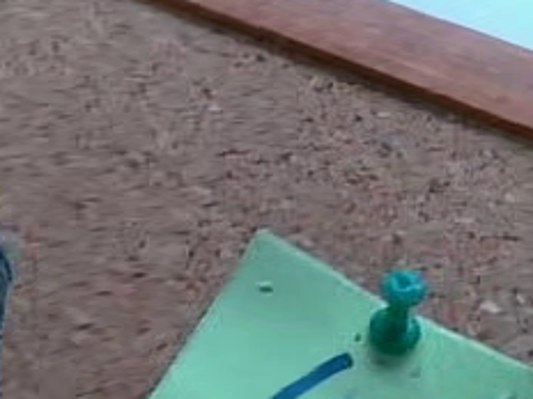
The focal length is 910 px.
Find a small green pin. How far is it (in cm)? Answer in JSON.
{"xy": [394, 335], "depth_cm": 13.3}
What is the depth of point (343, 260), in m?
0.144
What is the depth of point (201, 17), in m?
0.172
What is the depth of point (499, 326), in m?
0.138
